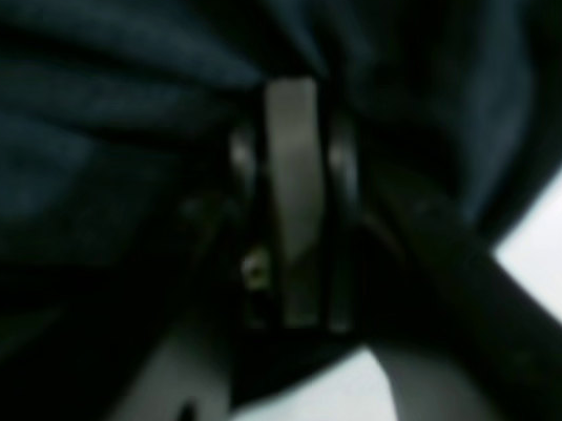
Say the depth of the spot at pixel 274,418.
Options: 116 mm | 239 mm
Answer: 116 mm
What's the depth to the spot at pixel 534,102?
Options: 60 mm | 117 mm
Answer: 117 mm
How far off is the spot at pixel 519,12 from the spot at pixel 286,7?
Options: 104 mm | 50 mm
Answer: 50 mm
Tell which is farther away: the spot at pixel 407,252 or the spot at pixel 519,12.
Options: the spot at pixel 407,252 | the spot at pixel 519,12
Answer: the spot at pixel 519,12
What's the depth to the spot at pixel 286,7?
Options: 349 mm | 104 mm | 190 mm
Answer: 104 mm
